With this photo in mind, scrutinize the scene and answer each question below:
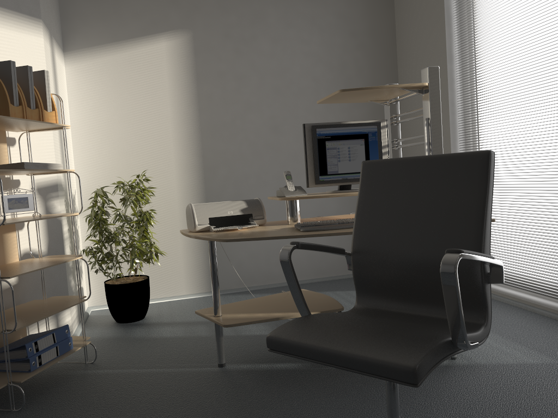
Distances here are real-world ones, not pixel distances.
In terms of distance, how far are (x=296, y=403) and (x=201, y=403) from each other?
0.44m

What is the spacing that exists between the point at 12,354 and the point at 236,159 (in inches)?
96.1

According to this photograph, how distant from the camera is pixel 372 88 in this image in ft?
8.82

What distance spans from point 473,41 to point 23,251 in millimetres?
3493

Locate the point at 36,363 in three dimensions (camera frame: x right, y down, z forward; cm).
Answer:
(-121, 77, 240)

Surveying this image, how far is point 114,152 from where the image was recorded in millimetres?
4064

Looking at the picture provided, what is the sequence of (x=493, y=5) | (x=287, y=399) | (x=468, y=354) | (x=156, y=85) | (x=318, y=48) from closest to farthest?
(x=287, y=399)
(x=468, y=354)
(x=493, y=5)
(x=156, y=85)
(x=318, y=48)

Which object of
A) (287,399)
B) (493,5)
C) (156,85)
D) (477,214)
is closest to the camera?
(477,214)

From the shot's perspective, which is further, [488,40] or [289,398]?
[488,40]

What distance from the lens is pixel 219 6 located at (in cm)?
423

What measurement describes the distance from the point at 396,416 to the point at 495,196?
2709 mm

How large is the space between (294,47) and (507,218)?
92.2 inches

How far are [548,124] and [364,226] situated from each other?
197 centimetres

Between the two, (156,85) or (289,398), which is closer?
(289,398)

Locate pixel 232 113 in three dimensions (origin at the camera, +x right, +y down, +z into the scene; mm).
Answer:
(-410, -852, 4303)

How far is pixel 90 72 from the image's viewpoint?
3990 mm

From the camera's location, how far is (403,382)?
117cm

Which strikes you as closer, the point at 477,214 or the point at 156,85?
the point at 477,214

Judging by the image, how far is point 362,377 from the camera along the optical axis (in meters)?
2.37

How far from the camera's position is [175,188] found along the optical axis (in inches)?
166

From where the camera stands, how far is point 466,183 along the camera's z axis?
62.5 inches

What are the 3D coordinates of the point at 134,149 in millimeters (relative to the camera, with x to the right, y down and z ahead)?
(-1228, -502, 4103)

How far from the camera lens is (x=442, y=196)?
1.63 meters
